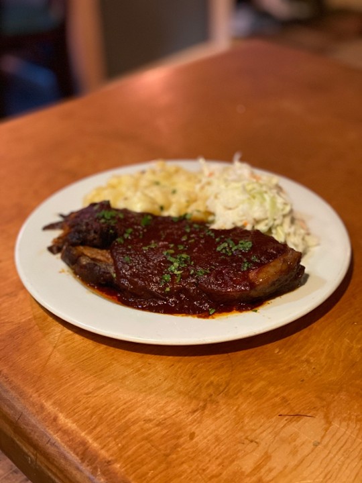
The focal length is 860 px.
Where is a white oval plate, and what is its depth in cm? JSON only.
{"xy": [173, 326], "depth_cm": 70.2}
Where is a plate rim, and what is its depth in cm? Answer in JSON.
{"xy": [141, 314], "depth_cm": 71.8}
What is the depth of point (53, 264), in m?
0.78
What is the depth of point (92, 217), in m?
0.80
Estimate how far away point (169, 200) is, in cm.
87.1
